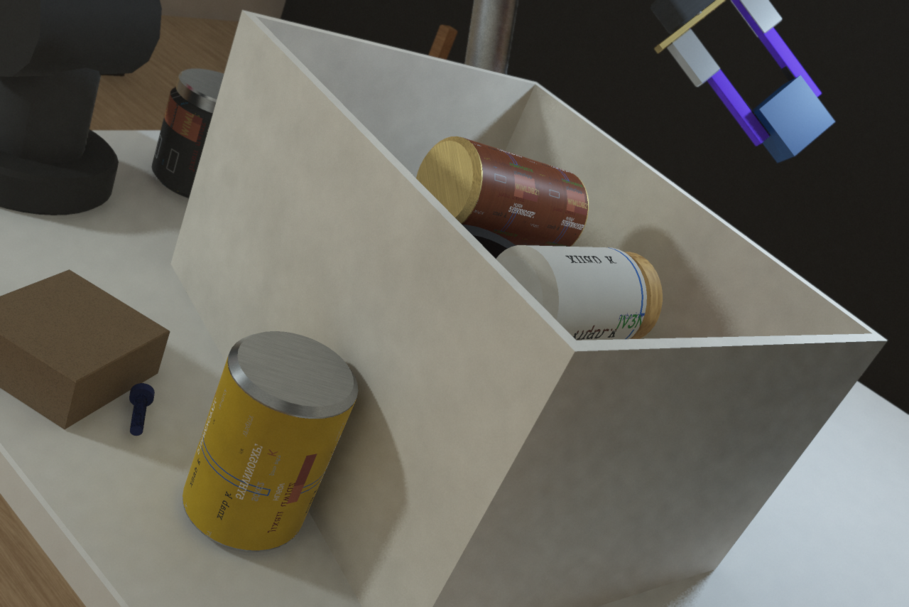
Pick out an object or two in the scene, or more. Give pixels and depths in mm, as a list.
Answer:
- box (74, 347): 533 mm
- can (505, 192): 586 mm

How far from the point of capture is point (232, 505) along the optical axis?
48.0 centimetres

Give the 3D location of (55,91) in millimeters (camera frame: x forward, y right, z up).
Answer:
(685, -314, 167)

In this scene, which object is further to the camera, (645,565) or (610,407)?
(645,565)

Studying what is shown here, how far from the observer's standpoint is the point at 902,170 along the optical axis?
3.11m

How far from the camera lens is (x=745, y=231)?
3.44m

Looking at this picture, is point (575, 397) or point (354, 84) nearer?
point (575, 397)

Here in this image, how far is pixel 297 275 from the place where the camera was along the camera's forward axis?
1.848 feet

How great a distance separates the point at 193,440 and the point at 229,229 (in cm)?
16.3

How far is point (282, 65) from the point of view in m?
0.58

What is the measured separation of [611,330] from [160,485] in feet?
0.92

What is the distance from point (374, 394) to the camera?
49.4 centimetres

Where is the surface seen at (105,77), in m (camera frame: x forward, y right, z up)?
(2.995, -1.201, 0.778)

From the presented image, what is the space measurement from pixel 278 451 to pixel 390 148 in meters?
0.37

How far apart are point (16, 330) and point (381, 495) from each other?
24.4cm

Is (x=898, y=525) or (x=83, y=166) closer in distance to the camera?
(x=83, y=166)

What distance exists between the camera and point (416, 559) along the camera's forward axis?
0.46 metres

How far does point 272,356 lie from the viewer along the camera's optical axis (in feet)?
1.57
